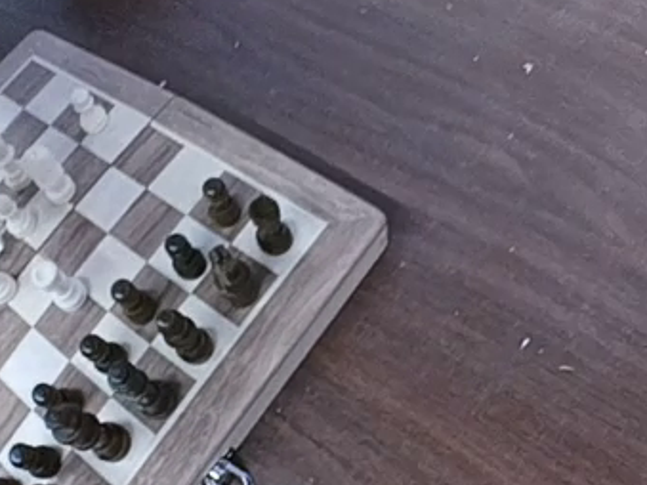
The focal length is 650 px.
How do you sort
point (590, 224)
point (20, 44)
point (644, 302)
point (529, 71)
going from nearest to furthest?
point (644, 302)
point (590, 224)
point (529, 71)
point (20, 44)

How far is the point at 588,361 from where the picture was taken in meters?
0.288

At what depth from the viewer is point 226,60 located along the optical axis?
0.398 metres

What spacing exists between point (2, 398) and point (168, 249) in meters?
0.115

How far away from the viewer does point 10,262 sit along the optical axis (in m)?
0.319

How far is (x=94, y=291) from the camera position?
0.306 metres

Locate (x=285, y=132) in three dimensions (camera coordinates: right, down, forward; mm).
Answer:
(-22, -62, 365)

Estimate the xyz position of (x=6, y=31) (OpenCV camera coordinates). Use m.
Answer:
(-0.245, -0.167, 0.446)

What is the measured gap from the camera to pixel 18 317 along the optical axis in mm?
304

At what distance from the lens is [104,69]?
0.373 meters

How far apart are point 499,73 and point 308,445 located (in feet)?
0.783

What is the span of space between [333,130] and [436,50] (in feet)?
0.281

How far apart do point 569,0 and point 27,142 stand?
1.162 feet

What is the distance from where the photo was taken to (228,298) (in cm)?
28.4

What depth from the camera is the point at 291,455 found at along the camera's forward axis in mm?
285

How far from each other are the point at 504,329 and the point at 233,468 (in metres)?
0.143

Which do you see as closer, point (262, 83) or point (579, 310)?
point (579, 310)

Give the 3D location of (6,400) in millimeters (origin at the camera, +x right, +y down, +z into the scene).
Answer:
(-156, 74, 285)

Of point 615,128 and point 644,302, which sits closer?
point 644,302

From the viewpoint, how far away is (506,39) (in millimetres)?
382

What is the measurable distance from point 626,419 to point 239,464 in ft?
0.601

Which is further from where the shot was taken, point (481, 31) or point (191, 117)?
point (481, 31)

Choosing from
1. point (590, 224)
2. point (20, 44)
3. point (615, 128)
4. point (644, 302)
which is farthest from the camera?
point (20, 44)
